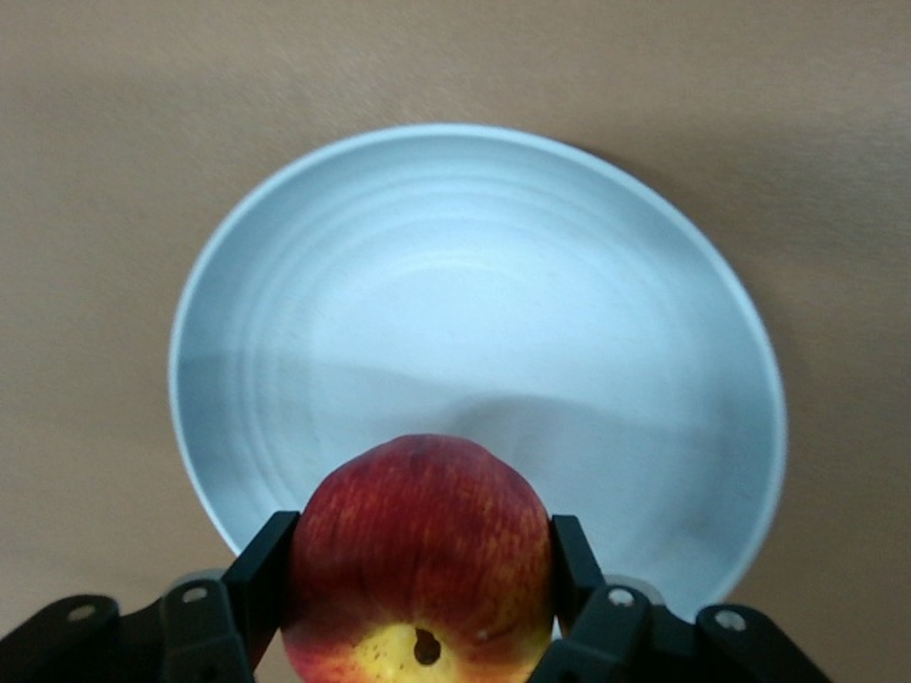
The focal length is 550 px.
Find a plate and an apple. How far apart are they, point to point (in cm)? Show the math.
Plate: pixel (478, 283), depth ≈ 17.8 cm
Apple: pixel (419, 569), depth ≈ 11.7 cm
Gap in the image plane ≈ 6.9 cm
Depth gap = 17.8 − 11.7 = 6.1 cm
Distance = √(gap in the image plane² + depth gap²) = √(6.9² + 6.1²) = 9.2 cm
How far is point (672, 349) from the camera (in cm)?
16.7
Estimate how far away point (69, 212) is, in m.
0.207
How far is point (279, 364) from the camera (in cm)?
20.2
